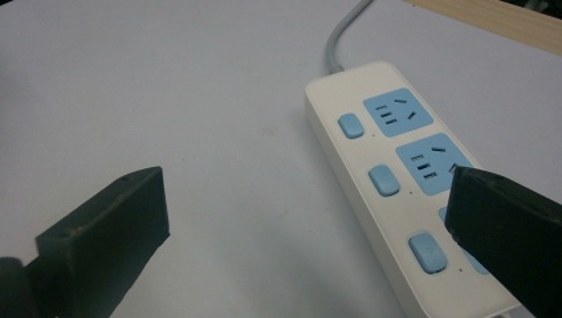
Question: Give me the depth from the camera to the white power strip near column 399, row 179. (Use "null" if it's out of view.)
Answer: approximately 16.0 centimetres

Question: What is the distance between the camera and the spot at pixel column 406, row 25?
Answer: approximately 27.9 centimetres

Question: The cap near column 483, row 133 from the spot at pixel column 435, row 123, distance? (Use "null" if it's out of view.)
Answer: null

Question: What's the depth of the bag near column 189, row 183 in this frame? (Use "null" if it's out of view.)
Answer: null

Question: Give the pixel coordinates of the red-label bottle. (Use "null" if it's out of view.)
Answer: null

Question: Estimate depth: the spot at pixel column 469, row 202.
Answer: approximately 8.2 centimetres

